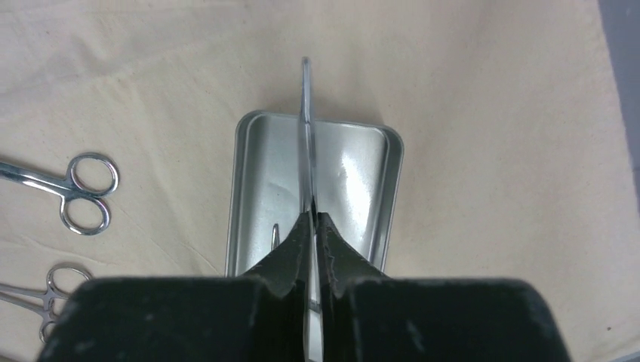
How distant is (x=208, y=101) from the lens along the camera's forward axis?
0.188m

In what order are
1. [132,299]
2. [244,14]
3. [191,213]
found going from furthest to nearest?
[191,213], [244,14], [132,299]

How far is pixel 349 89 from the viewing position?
0.189 metres

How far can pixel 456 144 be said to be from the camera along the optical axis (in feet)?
0.645

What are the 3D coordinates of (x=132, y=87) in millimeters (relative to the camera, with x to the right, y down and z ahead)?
(-106, -54, 185)

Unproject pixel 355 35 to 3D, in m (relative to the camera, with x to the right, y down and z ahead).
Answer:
(0.021, -0.083, 0.184)

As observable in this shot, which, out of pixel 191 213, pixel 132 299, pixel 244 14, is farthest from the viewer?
pixel 191 213

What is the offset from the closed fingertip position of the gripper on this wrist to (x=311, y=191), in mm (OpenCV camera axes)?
(-3, -11, 49)

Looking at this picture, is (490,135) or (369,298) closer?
(369,298)

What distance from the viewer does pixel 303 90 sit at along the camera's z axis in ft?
0.616

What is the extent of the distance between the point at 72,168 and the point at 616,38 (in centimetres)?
32.8

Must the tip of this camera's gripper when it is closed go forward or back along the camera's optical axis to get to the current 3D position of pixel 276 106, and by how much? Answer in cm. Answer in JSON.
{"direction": "forward", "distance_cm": 4.0}

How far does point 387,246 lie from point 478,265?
0.063m

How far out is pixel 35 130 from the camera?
188 mm

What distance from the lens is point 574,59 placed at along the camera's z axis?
189mm

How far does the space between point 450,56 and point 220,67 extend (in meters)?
0.132

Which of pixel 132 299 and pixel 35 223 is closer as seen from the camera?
pixel 132 299

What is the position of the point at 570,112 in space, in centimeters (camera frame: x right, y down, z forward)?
(15.2, -4.2, 19.5)

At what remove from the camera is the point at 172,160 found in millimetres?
194

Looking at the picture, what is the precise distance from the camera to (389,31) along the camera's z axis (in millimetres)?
184

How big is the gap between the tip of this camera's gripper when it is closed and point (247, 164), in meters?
0.068

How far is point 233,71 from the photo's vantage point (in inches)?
7.29

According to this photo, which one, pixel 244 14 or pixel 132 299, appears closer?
pixel 132 299

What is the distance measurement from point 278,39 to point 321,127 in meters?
0.055

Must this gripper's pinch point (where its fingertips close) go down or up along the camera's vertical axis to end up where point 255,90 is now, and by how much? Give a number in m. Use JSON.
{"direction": "up", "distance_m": 0.070}

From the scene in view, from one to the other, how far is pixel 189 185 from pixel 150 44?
82 millimetres

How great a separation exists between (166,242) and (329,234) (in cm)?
13.7
